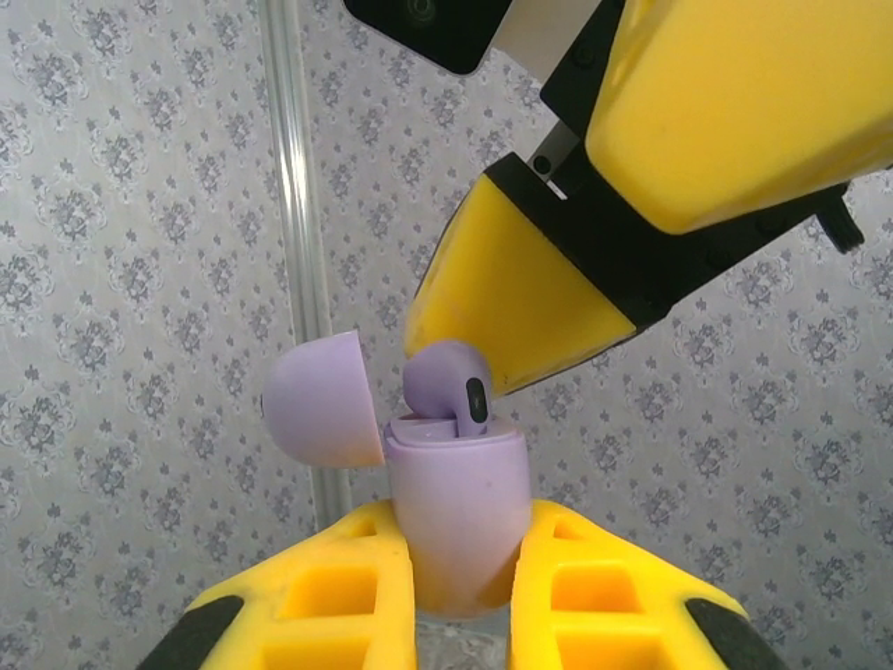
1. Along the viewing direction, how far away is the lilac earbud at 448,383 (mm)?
83 mm
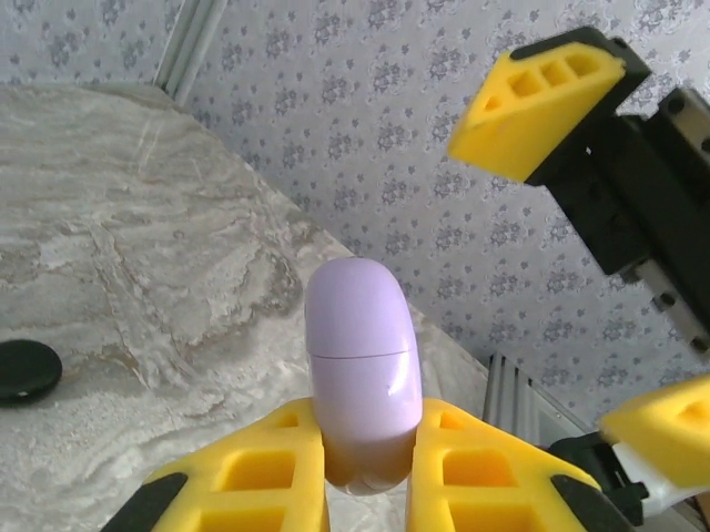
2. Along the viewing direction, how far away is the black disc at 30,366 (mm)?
293 mm
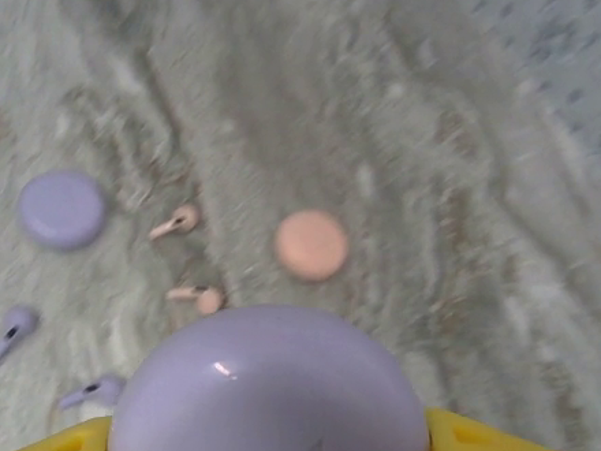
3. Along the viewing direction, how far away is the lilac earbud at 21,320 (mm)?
288 mm
